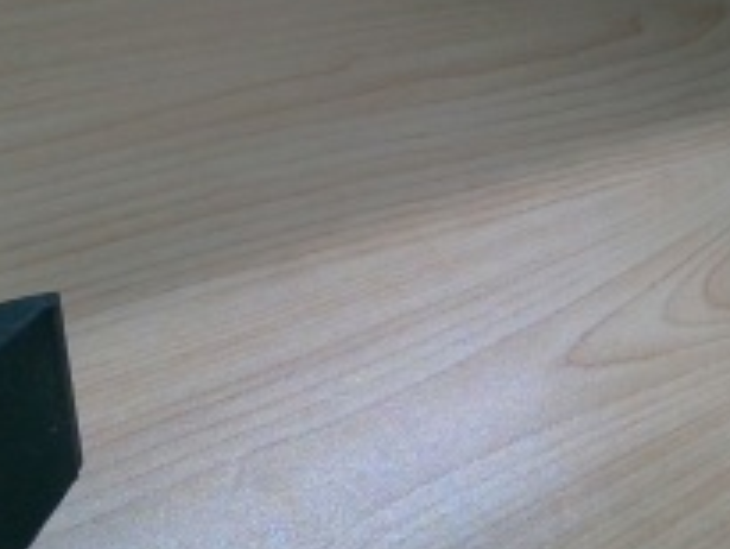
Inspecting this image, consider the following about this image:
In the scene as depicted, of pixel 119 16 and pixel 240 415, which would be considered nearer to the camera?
pixel 240 415

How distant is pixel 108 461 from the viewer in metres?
0.177

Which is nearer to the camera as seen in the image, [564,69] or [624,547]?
[624,547]

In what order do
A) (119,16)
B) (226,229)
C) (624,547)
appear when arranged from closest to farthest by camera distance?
(624,547) → (226,229) → (119,16)

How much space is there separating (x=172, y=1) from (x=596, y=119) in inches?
8.02

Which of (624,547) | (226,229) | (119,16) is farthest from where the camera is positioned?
(119,16)

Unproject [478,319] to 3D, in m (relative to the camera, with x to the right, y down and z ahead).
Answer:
(0.034, 0.013, 0.228)

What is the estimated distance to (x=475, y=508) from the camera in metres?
0.179

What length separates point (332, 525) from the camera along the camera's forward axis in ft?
0.562

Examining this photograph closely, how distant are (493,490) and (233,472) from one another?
2.41 inches

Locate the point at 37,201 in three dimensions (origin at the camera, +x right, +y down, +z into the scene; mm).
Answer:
(-104, -23, 245)

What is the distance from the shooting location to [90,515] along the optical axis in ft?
0.547

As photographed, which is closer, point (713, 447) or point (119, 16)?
point (713, 447)

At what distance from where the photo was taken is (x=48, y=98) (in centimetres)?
29.1

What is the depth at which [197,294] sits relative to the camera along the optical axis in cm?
22.2

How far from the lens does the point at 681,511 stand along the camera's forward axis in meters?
0.184

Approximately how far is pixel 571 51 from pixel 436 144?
11.9cm

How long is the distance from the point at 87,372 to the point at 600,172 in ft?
0.652

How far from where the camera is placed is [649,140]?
1.042 feet

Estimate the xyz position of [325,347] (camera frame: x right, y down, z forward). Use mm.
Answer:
(-11, 20, 212)

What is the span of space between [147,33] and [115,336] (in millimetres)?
183

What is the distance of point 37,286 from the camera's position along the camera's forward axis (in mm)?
217

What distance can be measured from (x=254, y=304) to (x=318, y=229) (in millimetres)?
40
